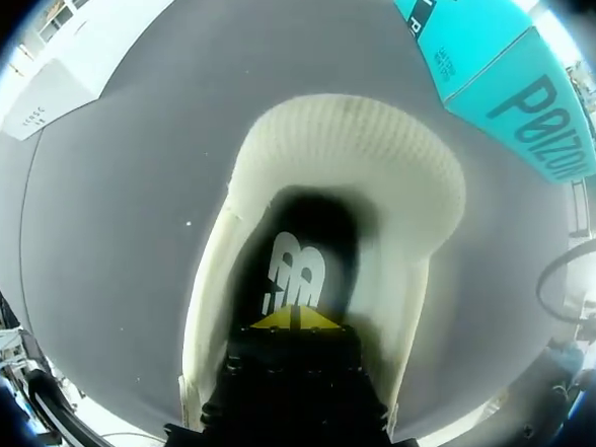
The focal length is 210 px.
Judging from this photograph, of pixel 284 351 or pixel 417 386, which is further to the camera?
pixel 417 386

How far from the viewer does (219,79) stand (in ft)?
0.483

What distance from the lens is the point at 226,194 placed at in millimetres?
139

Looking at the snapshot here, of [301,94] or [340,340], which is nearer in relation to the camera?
[340,340]

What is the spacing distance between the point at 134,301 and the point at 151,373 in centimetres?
7.0

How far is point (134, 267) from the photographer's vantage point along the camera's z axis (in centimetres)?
12.9

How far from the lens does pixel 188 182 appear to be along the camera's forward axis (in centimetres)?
13.8

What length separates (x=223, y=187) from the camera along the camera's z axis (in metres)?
0.139

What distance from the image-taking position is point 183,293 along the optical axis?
130mm

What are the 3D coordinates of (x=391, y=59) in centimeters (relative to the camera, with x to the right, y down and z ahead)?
(10.1, -17.9, 16.4)

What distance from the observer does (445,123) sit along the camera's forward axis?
16.1cm

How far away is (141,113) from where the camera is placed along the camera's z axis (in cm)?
14.0

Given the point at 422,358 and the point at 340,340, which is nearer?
the point at 340,340

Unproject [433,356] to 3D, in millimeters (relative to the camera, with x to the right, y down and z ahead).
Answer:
(125, 122, 139)

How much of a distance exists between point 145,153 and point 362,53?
227 millimetres

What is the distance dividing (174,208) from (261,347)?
0.380 ft

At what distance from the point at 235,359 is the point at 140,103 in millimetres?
224
